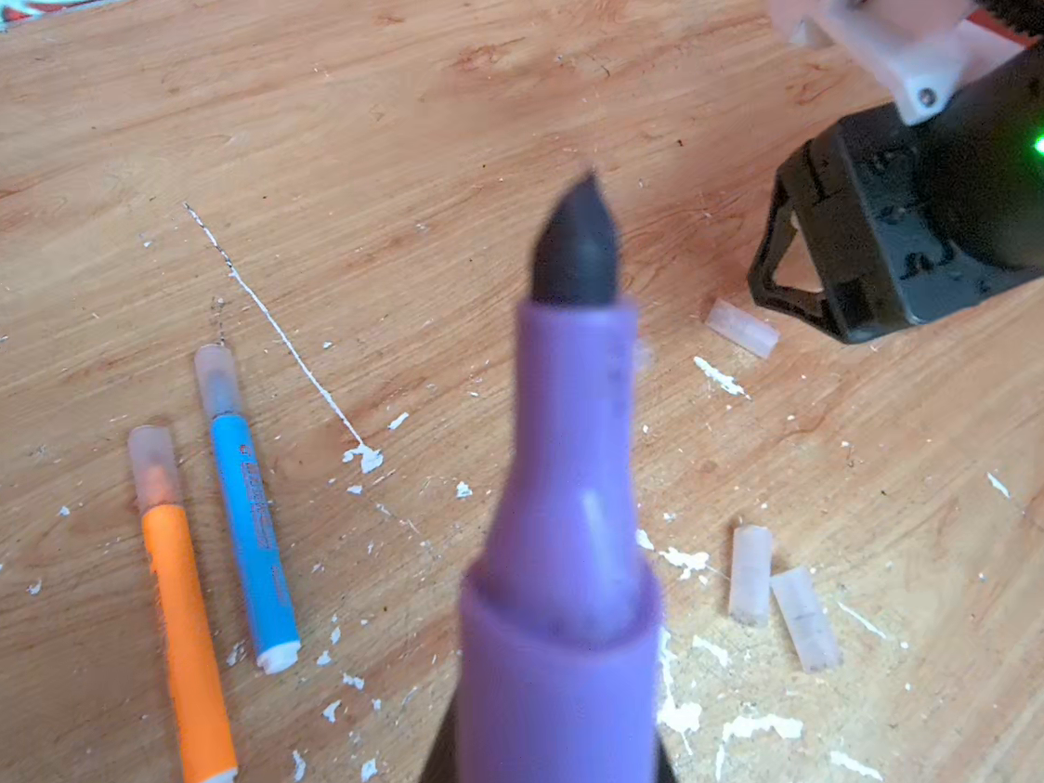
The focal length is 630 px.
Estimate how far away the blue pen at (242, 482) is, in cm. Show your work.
Actual size ≈ 13.5 cm
Endpoints: (213, 344), (282, 669)
Size in pixels = √((282 − 213)² + (669 − 344)²) = 332 px
Distance = focal length × actual size ÷ size in pixels = 630 × 13.5 ÷ 332 = 25.6 cm
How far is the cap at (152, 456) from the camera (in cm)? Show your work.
Actual size ≈ 3.3 cm
Endpoints: (147, 425), (160, 504)
Size in pixels = √((160 − 147)² + (504 − 425)²) = 80 px
Distance = focal length × actual size ÷ size in pixels = 630 × 3.3 ÷ 80 = 26.0 cm
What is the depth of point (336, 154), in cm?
36.8
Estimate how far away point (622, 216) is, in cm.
36.6
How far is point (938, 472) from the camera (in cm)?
30.1
